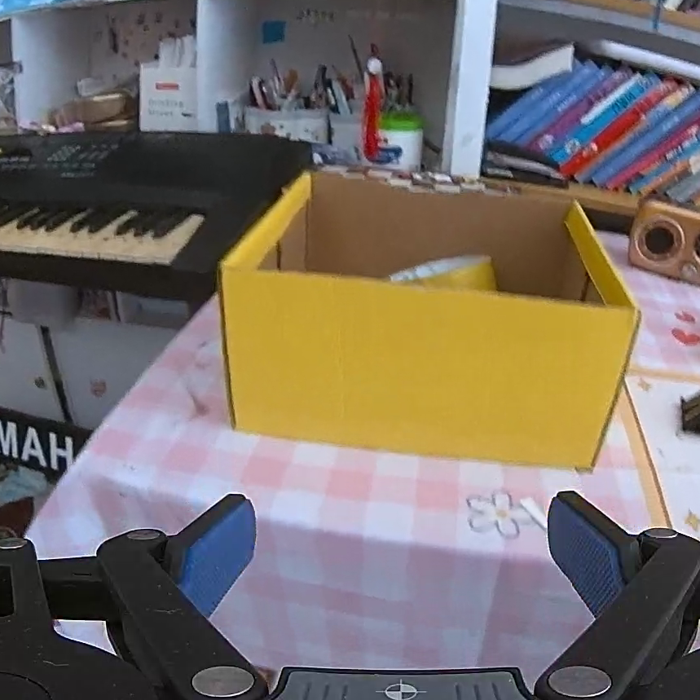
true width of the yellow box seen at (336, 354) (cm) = 23.7
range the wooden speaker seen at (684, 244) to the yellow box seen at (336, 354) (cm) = 49.7
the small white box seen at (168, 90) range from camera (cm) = 88.5
